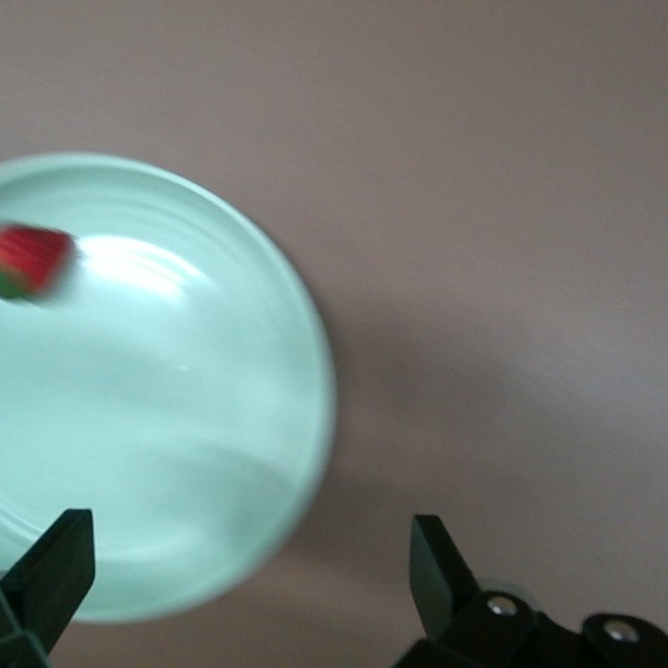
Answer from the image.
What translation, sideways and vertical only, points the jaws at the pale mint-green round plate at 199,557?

Adjust 29 millimeters to the left and 43 millimeters down.

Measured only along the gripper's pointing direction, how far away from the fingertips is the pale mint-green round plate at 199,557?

The pale mint-green round plate at 199,557: 75 millimeters.

